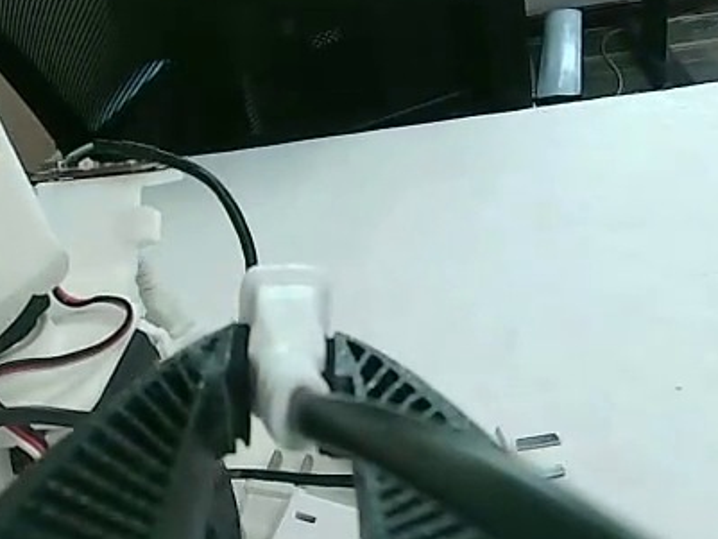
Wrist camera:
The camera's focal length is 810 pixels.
**Question:** The surface at (230,54) or the surface at (695,418): which one is nearer the camera?
**Answer:** surface at (695,418)

**Question:** Compared with the surface at (478,213), is the surface at (641,74) farther from the camera? Write 1 for yes and 0 for no.
**Answer:** 1

**Question:** Camera distance of the surface at (631,20)? [cm] Round it.
**Answer:** 204

**Question:** When you look at this picture and think about how far things are from the camera, which would you say is nearer, the surface at (194,233) or the surface at (24,253)?
**Answer:** surface at (24,253)

**Question:** Please determine how far apart the surface at (194,233) and the surface at (695,418) are. [cm] Round it.
**Answer:** 26

**Question:** I'm wondering how far the surface at (641,74) is from the surface at (230,54). [cm] Round it.
**Answer:** 150

